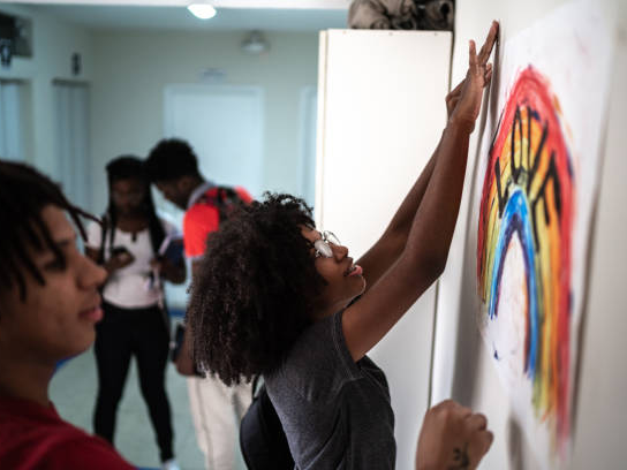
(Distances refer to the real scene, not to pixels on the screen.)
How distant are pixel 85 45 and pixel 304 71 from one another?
6.22ft

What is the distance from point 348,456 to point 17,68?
13.1 feet

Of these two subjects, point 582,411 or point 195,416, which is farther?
point 195,416

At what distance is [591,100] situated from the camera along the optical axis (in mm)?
635

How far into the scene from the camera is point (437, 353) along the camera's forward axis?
1.83 meters

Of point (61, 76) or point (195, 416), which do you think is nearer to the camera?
point (195, 416)

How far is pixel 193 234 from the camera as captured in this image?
2268mm

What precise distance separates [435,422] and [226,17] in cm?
429

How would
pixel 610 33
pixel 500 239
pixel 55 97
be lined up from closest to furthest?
pixel 610 33 < pixel 500 239 < pixel 55 97

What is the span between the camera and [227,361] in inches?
45.2

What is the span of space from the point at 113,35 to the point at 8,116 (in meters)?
1.61

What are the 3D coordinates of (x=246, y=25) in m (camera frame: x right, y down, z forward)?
(-0.56, -1.73, 5.04)

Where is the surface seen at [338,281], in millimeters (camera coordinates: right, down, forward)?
(49, 92, 1204)

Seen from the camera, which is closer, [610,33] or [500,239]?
[610,33]

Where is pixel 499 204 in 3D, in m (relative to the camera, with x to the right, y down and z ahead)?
(0.31, -0.05, 1.01)

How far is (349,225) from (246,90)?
383 cm

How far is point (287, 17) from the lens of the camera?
15.0 feet

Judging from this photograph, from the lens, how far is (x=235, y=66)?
538 cm

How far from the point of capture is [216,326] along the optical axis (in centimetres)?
116

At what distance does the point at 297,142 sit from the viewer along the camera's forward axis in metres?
5.42

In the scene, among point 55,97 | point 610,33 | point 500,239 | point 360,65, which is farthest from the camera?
point 55,97

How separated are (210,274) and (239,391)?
1.26 metres

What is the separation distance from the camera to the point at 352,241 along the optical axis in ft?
6.18
